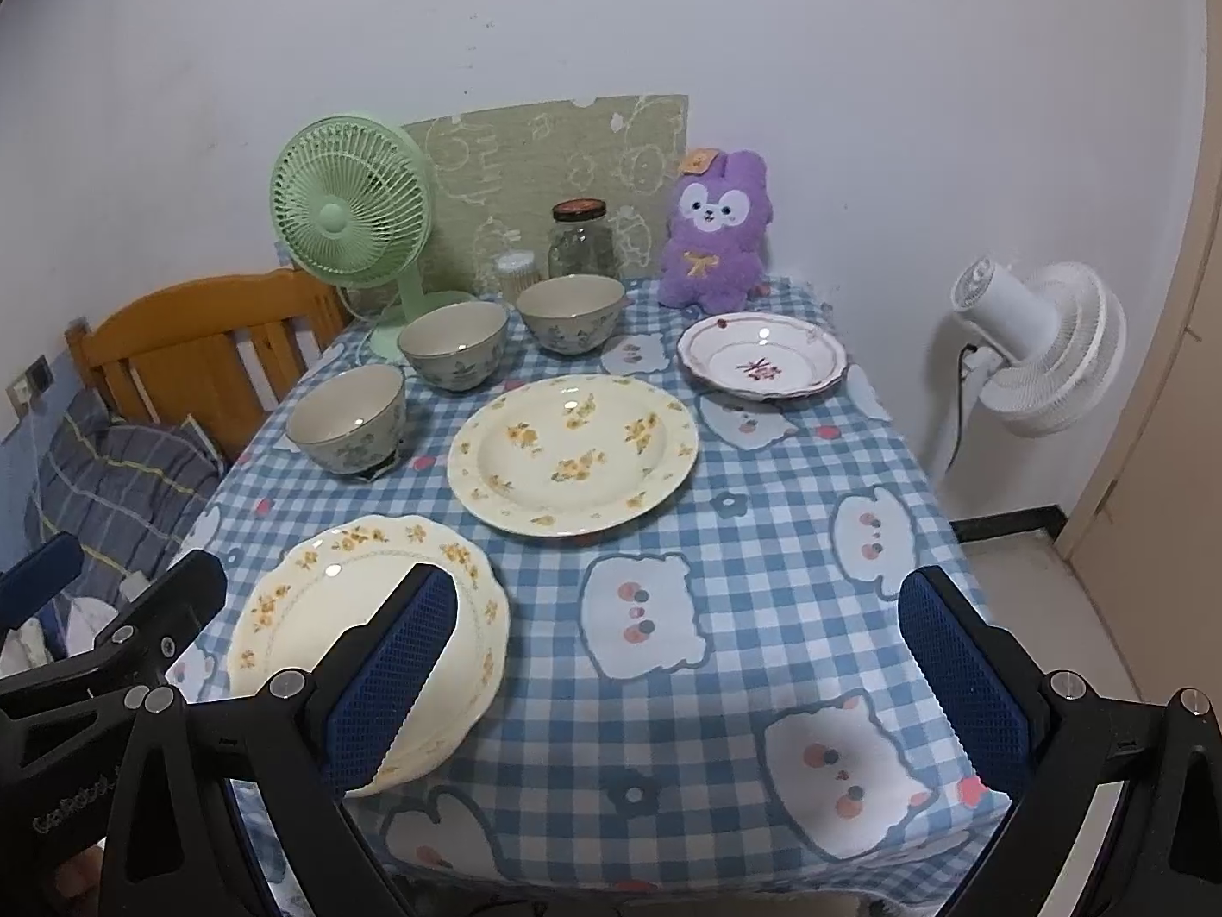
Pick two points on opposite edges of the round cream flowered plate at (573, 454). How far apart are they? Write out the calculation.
Actual size ~ 20.5 cm
Opposite edges: (449, 478), (696, 432)
Apparent size = sqrt((696 - 449)**2 + (478 - 432)**2) = 251 px
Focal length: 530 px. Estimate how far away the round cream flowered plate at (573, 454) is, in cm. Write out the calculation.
Distance = focal length * actual size / apparent size = 530 * 20.5 / 251 = 43.3 cm
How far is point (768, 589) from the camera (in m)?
0.351
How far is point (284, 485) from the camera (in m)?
0.429
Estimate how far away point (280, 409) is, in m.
0.537
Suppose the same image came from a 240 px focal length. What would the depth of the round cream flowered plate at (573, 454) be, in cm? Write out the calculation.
Distance = focal length * actual size / apparent size = 240 * 20.5 / 251 = 19.6 cm
